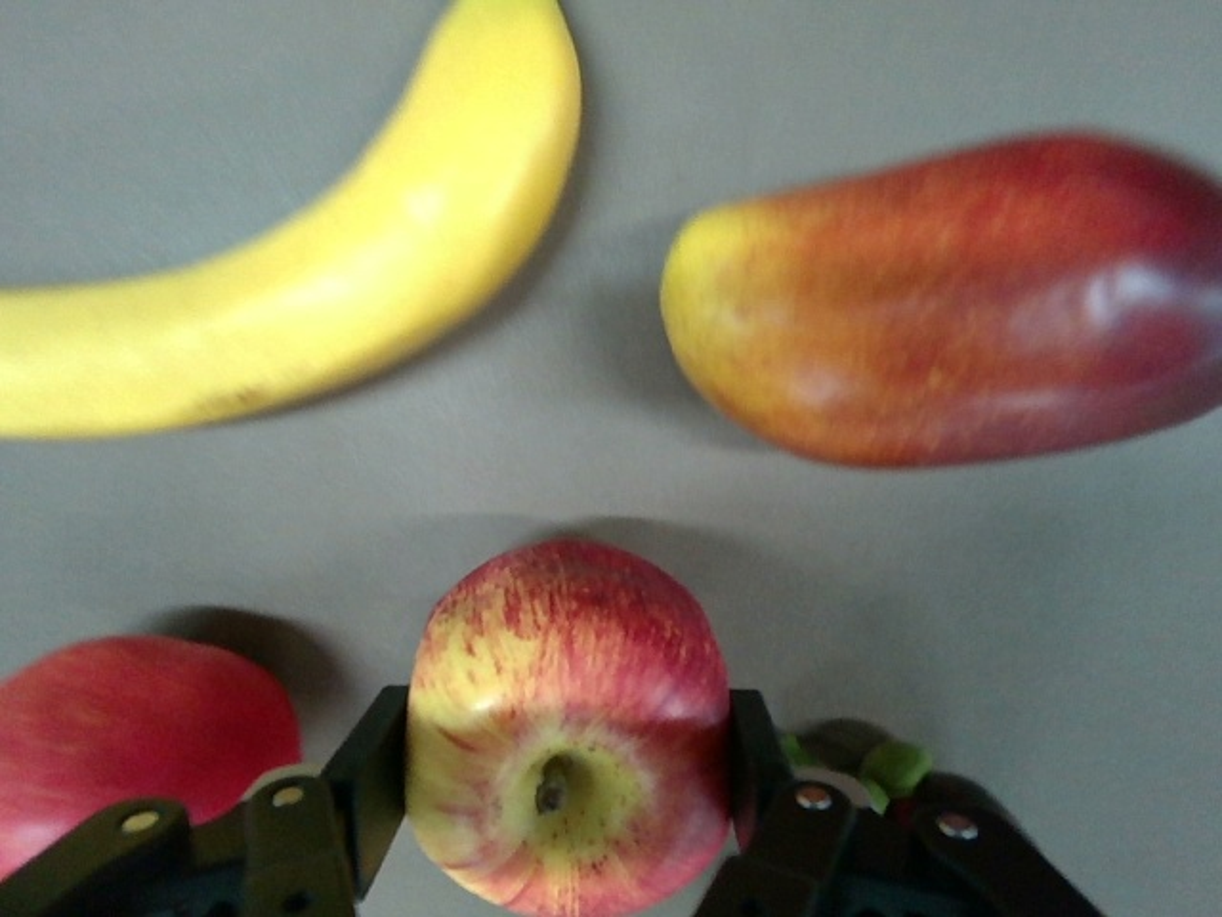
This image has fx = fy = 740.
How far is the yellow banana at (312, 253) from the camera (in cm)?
17.1
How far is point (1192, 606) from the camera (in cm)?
19.7
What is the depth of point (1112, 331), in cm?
12.9
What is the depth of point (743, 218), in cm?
14.7
